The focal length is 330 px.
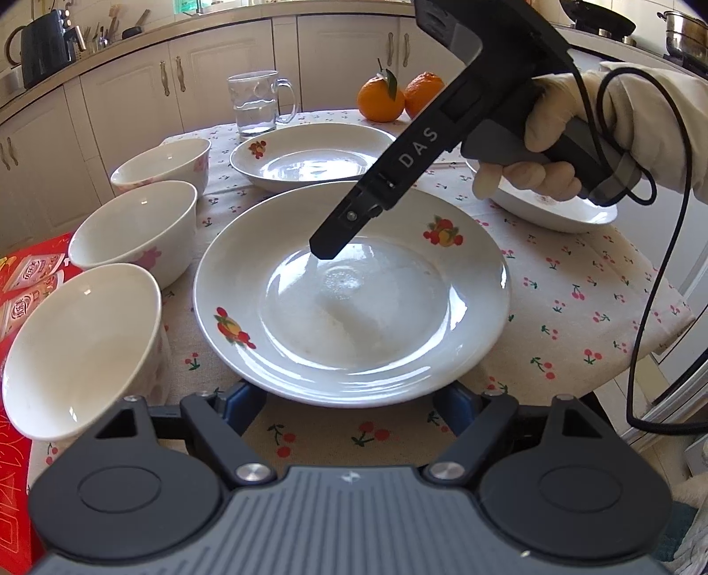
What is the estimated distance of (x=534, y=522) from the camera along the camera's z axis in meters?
0.04

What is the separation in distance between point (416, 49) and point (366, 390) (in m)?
1.35

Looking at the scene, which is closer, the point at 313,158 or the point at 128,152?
the point at 313,158

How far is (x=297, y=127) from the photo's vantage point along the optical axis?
37.7 cm

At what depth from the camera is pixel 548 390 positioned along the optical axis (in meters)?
0.16

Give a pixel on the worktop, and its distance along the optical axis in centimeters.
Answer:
(575, 310), 20.1 centimeters

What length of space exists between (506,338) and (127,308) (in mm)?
224

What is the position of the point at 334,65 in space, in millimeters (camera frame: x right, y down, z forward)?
(-58, -856, 996)

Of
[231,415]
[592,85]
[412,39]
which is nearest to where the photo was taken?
[231,415]

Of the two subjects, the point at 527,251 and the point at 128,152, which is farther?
the point at 128,152

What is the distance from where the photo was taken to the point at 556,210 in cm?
29.0

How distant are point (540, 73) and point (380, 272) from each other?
0.15 metres

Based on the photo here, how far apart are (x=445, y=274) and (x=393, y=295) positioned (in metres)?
0.04

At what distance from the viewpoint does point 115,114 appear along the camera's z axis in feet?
2.78

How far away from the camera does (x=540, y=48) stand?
0.10 m

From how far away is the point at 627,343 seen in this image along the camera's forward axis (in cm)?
17.6

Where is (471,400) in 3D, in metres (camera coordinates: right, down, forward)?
(0.040, 0.034, 0.100)

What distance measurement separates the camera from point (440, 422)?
0.491 feet

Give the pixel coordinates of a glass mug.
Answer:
[257, 104]
